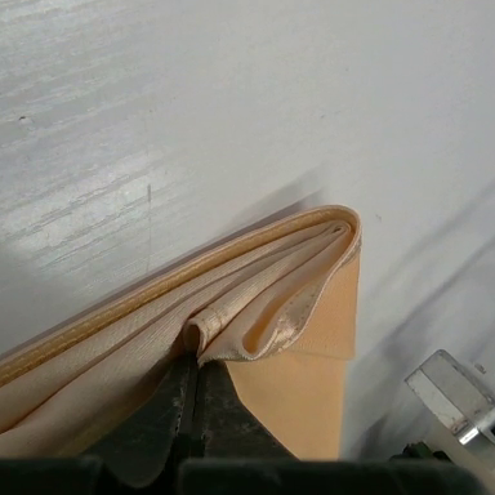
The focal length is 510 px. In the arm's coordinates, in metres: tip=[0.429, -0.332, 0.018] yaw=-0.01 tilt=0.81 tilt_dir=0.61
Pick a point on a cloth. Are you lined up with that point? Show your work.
Cloth: at (263, 303)
Where the gripper would land if lowered vertically: (185, 355)
Gap right in the image ≈ 0.019 m
Gap up in the image ≈ 0.016 m
Image right, in the arm's axes = (cos(yaw), sin(yaw)) = (cos(-0.01), sin(-0.01)) = (1.000, -0.010)
Image up, in the arm's axes = (-sin(yaw), cos(yaw)) = (0.010, 1.000)
Move = gap right × image right + gap up × image up = 0.019 × (1.000, -0.010) + 0.016 × (0.010, 1.000) = (0.019, 0.016) m
Target = tip + move = (0.429, -0.332) + (0.019, 0.016) = (0.448, -0.316) m
Distance to move = √(0.019² + 0.016²) = 0.025 m
Lined up (within 0.02 m)? 0.025 ≥ 0.02, so no
